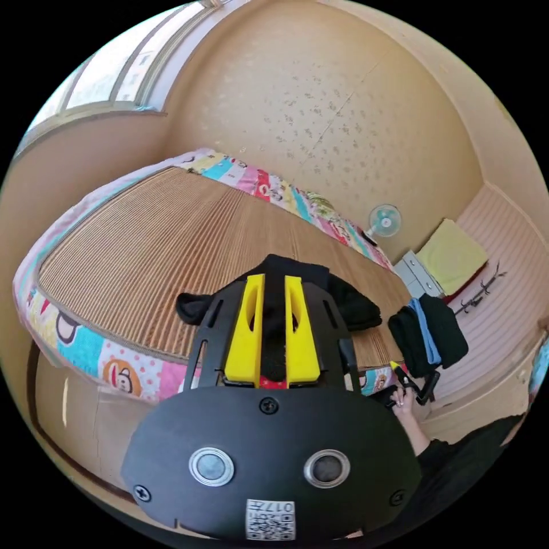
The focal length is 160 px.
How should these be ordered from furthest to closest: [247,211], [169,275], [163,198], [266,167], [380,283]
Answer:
[266,167], [380,283], [247,211], [163,198], [169,275]

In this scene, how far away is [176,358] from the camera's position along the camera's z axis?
23.5 cm

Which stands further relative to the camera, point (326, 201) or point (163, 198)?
point (326, 201)

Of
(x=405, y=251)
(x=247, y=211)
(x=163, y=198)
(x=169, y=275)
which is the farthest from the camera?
(x=405, y=251)

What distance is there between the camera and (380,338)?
0.584 m

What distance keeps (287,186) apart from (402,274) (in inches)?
80.28

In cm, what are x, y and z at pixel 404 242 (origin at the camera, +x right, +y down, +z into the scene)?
(186.5, -57.3, 191.7)

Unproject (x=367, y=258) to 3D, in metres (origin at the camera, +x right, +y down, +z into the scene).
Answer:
(0.703, -0.179, 1.145)

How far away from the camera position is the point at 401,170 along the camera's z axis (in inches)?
48.76

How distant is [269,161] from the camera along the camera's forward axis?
1284 mm

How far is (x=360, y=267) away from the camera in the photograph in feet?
3.121

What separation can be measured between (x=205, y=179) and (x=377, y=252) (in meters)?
1.611

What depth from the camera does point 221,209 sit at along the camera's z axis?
597 mm

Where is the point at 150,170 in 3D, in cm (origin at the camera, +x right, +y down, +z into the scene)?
(-62.6, -54.8, 53.7)

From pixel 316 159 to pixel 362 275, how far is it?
120.5 cm

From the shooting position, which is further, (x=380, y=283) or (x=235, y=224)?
(x=380, y=283)

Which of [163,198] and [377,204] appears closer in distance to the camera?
[163,198]

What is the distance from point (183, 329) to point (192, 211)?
42.8cm

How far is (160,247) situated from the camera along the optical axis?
354 millimetres

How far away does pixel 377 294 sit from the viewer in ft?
2.708

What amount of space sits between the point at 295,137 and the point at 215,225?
1.334 metres

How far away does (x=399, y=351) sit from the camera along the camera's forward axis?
0.589m

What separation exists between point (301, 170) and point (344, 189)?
0.502m
